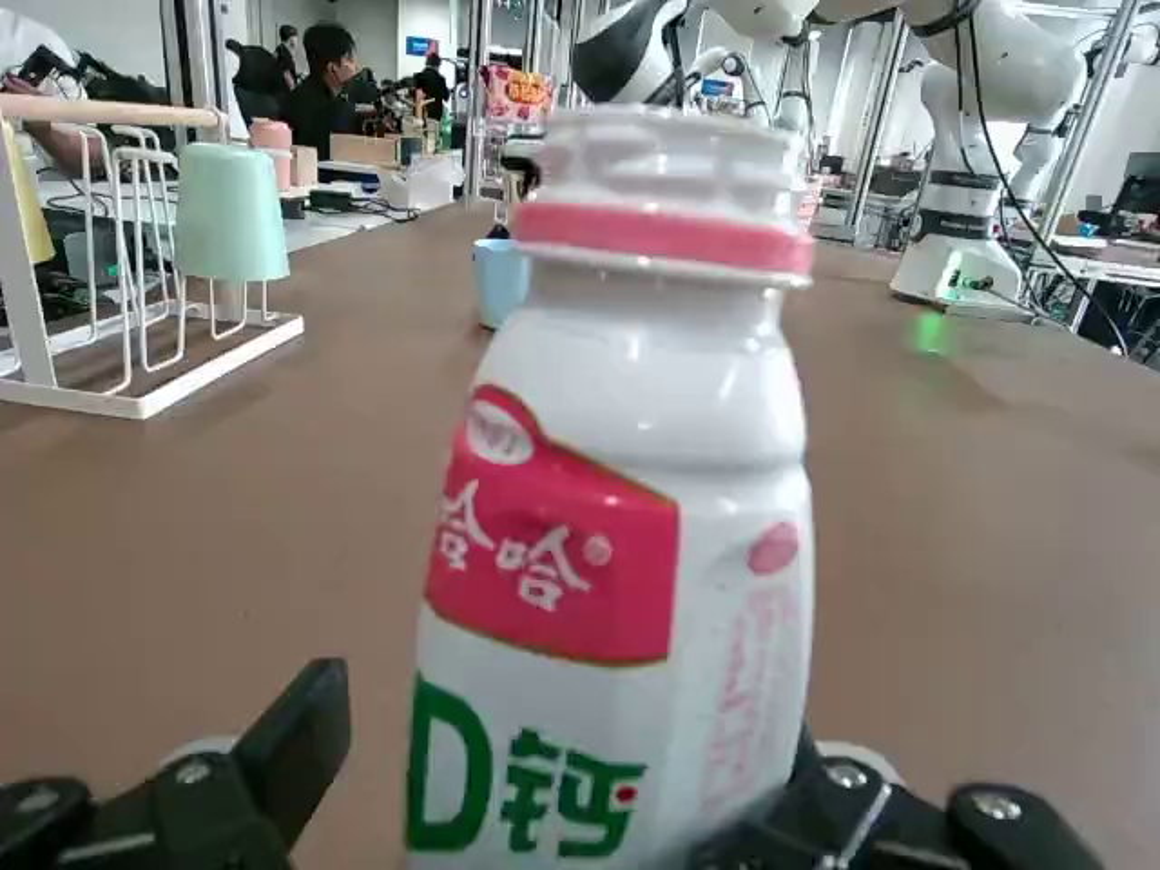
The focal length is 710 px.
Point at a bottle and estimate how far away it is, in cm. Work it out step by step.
Location: (618, 615)
Endpoints: (445, 482), (808, 508)
Size in the image = sqrt((808 - 445)**2 + (508 - 482)**2) = 364 px
Real size ~ 4.7 cm
Depth = focal length * real size / size in the image = 710 * 4.7 / 364 = 9.2 cm
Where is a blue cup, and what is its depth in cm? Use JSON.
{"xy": [501, 267], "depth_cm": 70.7}
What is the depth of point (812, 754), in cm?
10.8
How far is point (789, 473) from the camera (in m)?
0.09
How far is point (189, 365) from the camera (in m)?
0.54
